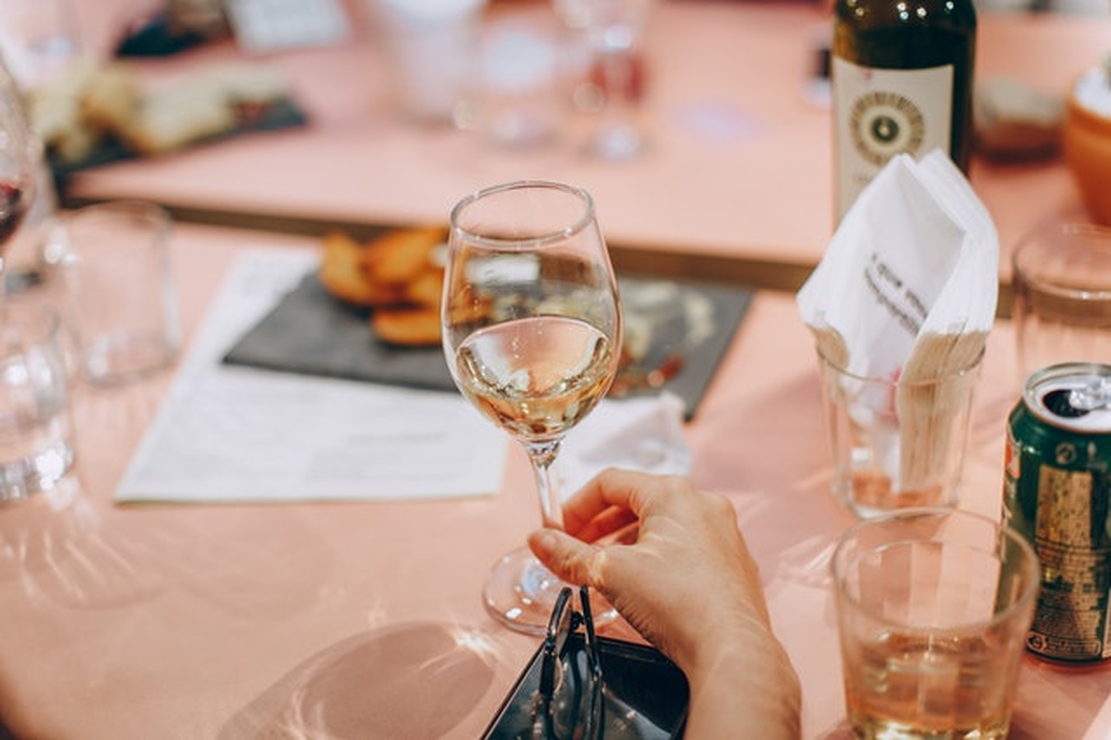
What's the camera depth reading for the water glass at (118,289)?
Close to 118.0 cm.
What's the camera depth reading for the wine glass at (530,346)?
Close to 92.1 cm.
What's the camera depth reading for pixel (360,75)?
Close to 158.5 cm.
